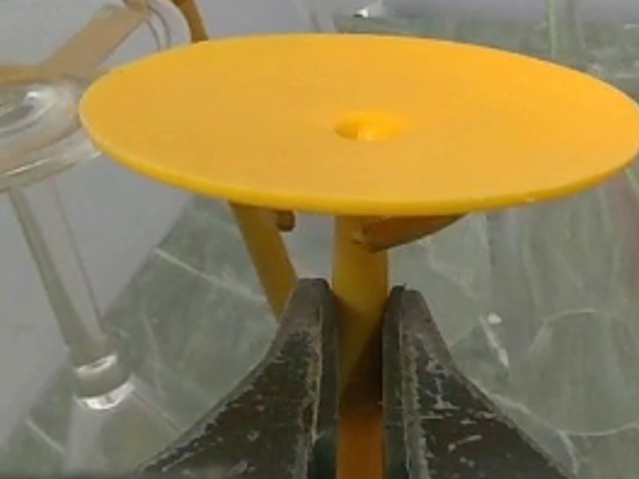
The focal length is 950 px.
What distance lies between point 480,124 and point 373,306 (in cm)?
2.8

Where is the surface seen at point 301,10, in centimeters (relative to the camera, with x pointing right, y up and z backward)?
(-1.5, 19.6, -80.5)

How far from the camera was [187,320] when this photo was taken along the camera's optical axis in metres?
0.62

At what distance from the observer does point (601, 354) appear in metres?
0.31

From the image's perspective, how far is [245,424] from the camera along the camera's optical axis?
0.09 metres

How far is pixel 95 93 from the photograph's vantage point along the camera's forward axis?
0.417 ft

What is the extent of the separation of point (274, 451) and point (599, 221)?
0.703 ft

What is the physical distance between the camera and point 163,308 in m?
0.63

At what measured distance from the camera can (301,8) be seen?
31.50 inches

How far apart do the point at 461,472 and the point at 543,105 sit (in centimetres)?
6.9

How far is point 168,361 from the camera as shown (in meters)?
0.59

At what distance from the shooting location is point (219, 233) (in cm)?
67.6

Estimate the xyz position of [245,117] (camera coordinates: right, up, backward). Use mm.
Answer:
(-9, 16, -124)

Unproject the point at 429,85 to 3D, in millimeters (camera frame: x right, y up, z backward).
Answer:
(17, 23, -141)

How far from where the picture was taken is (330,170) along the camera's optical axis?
10.9cm

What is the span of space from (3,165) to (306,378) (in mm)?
76
